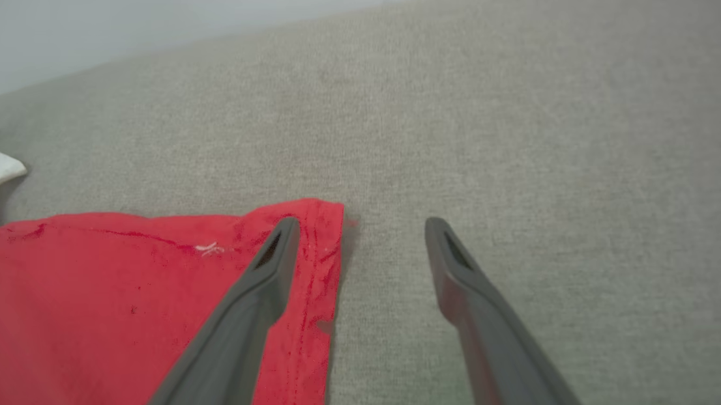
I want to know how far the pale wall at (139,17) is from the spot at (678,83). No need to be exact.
About 64 centimetres apart.
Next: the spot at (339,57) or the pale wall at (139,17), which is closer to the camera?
The spot at (339,57), it seems.
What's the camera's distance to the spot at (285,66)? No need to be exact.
26 centimetres.
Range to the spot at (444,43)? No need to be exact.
It's about 23 centimetres away.
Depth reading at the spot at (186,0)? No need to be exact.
Somewhere near 45 centimetres.
